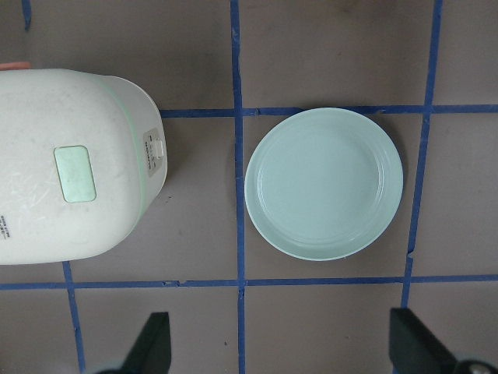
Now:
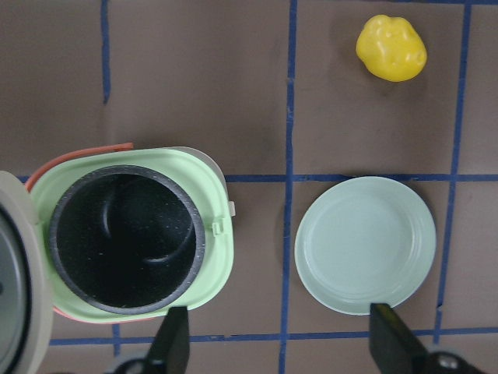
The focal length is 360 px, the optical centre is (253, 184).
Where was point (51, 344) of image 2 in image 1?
[4, 288]
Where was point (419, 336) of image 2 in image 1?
[387, 284]
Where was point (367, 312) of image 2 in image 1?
[328, 258]
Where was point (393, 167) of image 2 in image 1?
[357, 98]
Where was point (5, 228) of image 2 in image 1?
out of view
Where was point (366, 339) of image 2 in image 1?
[330, 287]
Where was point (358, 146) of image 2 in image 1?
[315, 74]
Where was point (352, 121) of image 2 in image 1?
[308, 43]
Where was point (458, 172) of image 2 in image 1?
[433, 103]
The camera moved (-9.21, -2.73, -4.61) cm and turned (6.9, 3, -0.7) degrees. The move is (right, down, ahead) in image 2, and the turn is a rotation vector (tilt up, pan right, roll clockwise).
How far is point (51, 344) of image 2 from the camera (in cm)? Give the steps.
In image 1: (4, 288)
Lens distortion: small
Without the rotation = (4, 288) rotated by (-6.9, -3, 0.7) degrees = (-39, 339)
Shift in x = -39 − 51 = -90 px
Pixels from centre = -39 − 253 = -292 px
Depth = (focal length × move right − pixels from centre × move ahead) ÷ shift = (360 × (-9.21) − (-292) × (-4.61)) ÷ (-90) = (-3315.6 − 1346.12) ÷ (-90) = -4661.72 ÷ (-90) = 51.8 cm
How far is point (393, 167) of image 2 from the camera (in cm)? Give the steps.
In image 1: (357, 98)
Lens distortion: small
Without the rotation = (357, 98) rotated by (-6.9, -3, 0.7) degrees = (336, 145)
Shift in x = 336 − 393 = -57 px
Pixels from centre = 336 − 253 = 83 px
Depth = (focal length × move right − pixels from centre × move ahead) ÷ shift = (360 × (-9.21) − 83 × (-4.61)) ÷ (-57) = (-3315.6 − (-382.63)) ÷ (-57) = -2932.97 ÷ (-57) = 51.5 cm
